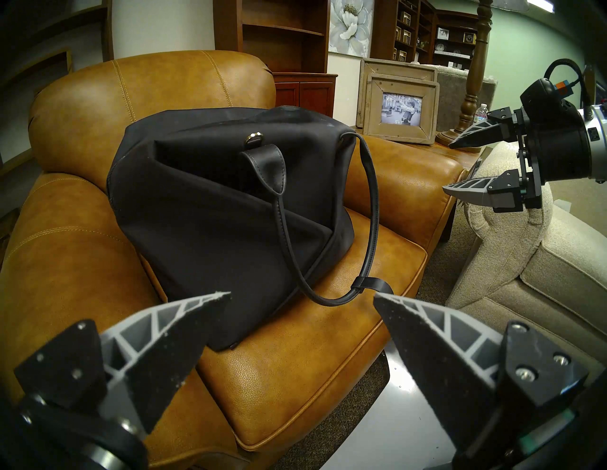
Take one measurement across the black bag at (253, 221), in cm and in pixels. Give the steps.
Real span: about 30.1 cm
Edges: (216, 108), (282, 305)
Apparent span = sqrt((282 - 216)^2 + (305 - 108)^2) = 208 px
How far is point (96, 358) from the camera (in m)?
0.046
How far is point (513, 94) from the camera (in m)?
2.561
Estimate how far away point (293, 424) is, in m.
0.275
